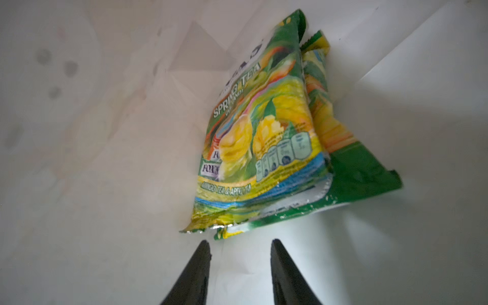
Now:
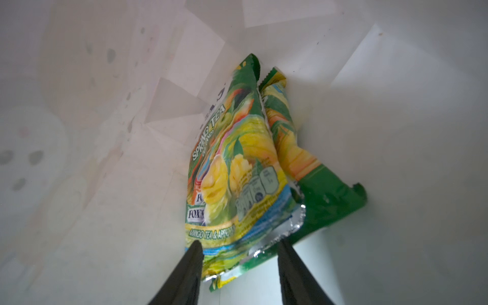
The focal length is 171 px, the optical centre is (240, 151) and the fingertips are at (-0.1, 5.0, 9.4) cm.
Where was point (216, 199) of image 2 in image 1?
[234, 158]
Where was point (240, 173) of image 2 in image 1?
[268, 134]
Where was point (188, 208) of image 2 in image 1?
[203, 162]
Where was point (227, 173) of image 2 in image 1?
[251, 134]
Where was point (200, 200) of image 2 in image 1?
[217, 157]
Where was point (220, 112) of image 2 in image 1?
[254, 70]
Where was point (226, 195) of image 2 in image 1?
[246, 156]
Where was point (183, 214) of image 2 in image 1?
[197, 167]
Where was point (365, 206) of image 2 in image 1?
[399, 188]
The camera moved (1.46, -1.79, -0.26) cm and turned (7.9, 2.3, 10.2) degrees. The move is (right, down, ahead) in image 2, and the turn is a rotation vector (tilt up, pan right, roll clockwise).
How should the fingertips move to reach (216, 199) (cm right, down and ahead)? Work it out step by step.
Same point in image 1: (234, 158)
Lens distortion: small, but non-square pixels can throw off triangulation
Estimated depth ≈ 13.2 cm
Right of the camera ≈ -1.8 cm
Down from the camera ≈ 3.4 cm
From the fingertips = (right, down, depth) − fingertips = (-1.8, 3.4, 13.2) − (-0.1, 5.0, 9.4) = (-1.7, -1.6, 3.8) cm
Would the fingertips close on that exact spot? no
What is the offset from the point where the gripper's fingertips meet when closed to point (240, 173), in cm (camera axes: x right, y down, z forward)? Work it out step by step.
Same point in image 1: (268, 134)
Lens distortion: small, but non-square pixels can throw off triangulation
Estimated depth ≈ 10.9 cm
Right of the camera = (x − centre x) × depth / focal length = (240 − 240) × 10.9 / 171 = 0.0 cm
Down from the camera = (y − centre y) × depth / focal length = (173 − 151) × 10.9 / 171 = 1.4 cm
From the fingertips = (right, down, depth) − fingertips = (0.0, 1.4, 10.9) − (-0.1, 5.0, 9.4) = (0.1, -3.6, 1.5) cm
Would the fingertips close on that exact spot? no
